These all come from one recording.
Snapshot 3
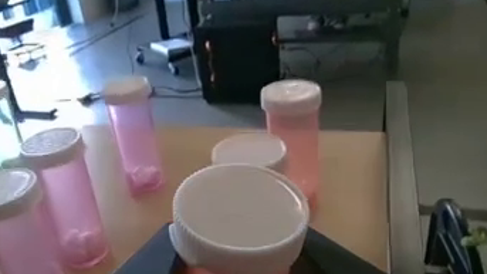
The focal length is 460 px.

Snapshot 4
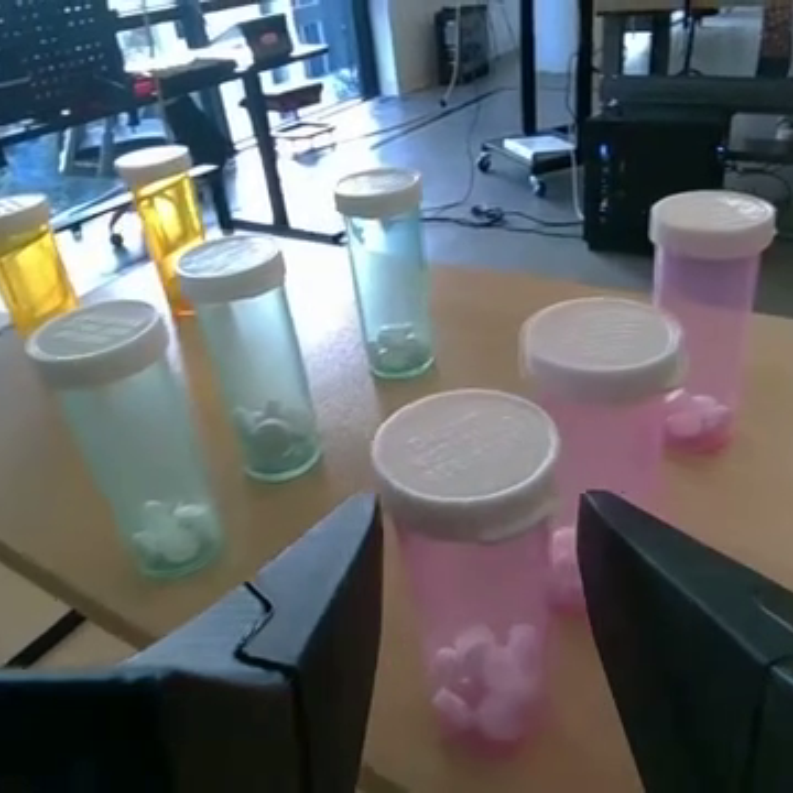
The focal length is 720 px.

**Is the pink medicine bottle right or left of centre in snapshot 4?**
Right

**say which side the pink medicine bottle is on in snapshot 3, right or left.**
Left

